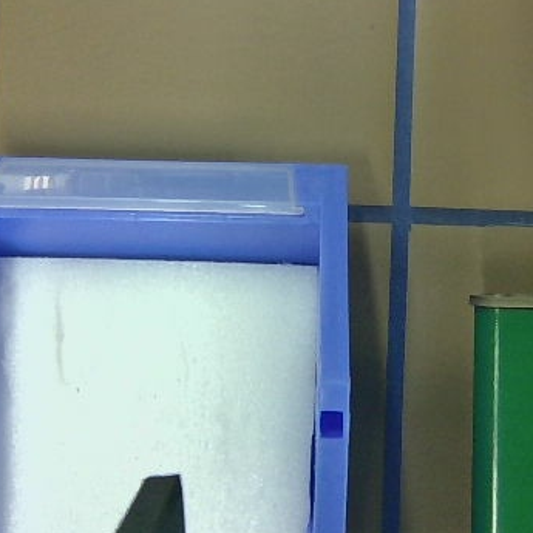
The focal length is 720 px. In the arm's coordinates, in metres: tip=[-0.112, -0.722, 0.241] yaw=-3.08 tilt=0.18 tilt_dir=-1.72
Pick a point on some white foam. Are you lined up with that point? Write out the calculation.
White foam: at (132, 370)
Where the gripper would land: (351, 363)
Error right in the image ≈ -0.115 m
Error up in the image ≈ 0.002 m
Image right, in the arm's axes = (cos(yaw), sin(yaw)) = (cos(-3.08), sin(-3.08)) = (-0.998, -0.062)
Image up, in the arm's axes = (-sin(yaw), cos(yaw)) = (0.062, -0.998)
Move = error right * image right + error up * image up = -0.115 * (-0.998, -0.062) + 0.002 * (0.062, -0.998) = (0.115, 0.005) m
Goal = tip + move = (-0.112, -0.722) + (0.115, 0.005) = (0.003, -0.717) m
Distance to move = sqrt(0.115^2 + 0.005^2) = 0.115 m
Lined up (within 0.02 m)? 0.115 >= 0.02, so no
